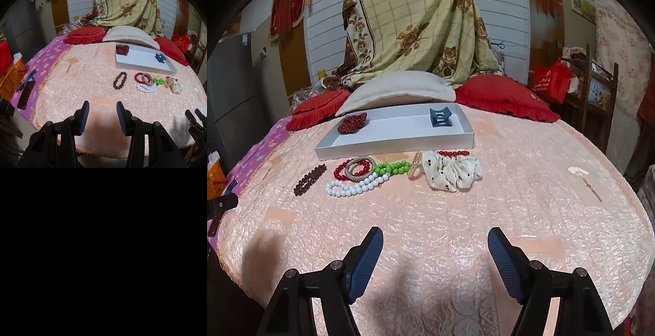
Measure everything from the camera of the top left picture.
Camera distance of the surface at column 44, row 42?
Maybe 47.2 inches.
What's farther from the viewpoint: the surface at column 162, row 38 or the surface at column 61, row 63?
The surface at column 162, row 38, by depth.
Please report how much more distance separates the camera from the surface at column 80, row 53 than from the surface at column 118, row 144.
Depth difference is 10.5 inches.
